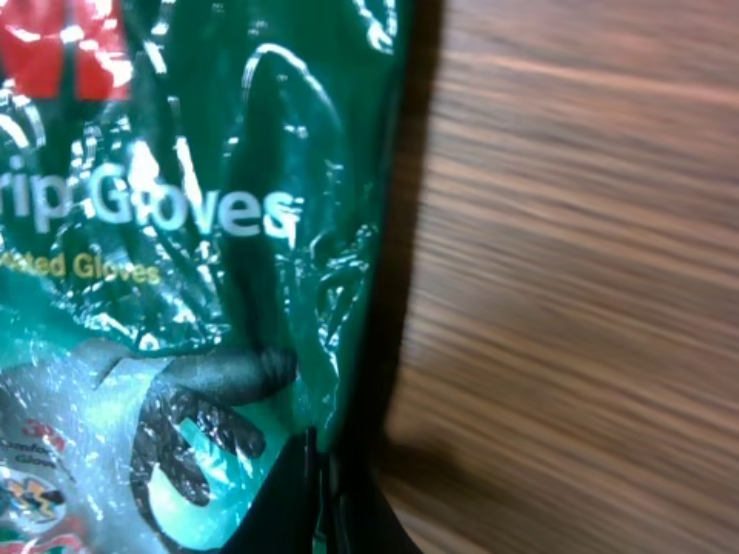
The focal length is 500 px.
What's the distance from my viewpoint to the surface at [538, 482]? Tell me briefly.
Roughly 0.077 m.
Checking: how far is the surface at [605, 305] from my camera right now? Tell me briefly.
Looks like 0.064 m.
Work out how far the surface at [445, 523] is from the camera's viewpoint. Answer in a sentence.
The camera is 0.089 m from the surface at [445, 523].
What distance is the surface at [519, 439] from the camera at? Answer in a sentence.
The surface at [519, 439] sits about 0.076 m away.
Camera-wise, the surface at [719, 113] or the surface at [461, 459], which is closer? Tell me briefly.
Should be the surface at [719, 113].
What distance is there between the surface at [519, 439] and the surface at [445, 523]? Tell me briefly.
Best guess: 0.024 m.
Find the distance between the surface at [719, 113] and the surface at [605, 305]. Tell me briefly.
Roughly 0.024 m in a straight line.
